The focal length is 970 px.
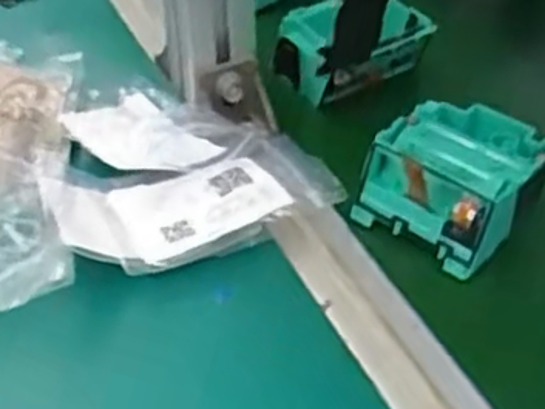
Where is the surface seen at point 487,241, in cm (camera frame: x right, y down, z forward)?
(10.2, 1.8, 46.9)

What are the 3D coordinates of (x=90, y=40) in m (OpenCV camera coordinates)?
(-0.116, -0.104, 0.618)

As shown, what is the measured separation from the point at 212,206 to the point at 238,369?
0.10 meters

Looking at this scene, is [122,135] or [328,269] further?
[122,135]

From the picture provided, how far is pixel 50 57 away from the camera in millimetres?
598

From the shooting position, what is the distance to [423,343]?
43.3 cm

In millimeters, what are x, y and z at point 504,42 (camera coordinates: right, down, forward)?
(148, -104, 642)

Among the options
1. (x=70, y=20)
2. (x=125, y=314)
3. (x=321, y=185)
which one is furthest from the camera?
(x=70, y=20)

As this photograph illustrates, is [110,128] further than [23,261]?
Yes

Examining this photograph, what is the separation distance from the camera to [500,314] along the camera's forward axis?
0.49 meters

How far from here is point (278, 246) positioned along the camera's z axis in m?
0.48

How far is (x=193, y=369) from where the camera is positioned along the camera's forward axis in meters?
0.43

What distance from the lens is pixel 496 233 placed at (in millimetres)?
472

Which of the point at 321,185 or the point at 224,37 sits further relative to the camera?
the point at 224,37

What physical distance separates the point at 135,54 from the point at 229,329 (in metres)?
0.24

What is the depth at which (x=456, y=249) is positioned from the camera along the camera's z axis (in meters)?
0.47

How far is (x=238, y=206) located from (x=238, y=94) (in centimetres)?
8.7

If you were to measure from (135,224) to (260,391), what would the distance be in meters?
0.11

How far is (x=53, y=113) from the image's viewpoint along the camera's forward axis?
21.35 inches

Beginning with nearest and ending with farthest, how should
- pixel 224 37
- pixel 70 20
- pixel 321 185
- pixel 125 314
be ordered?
1. pixel 125 314
2. pixel 321 185
3. pixel 224 37
4. pixel 70 20

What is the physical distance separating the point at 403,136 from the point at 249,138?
86mm

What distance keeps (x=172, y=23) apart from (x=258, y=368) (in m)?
0.23

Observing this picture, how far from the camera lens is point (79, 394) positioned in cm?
43.3
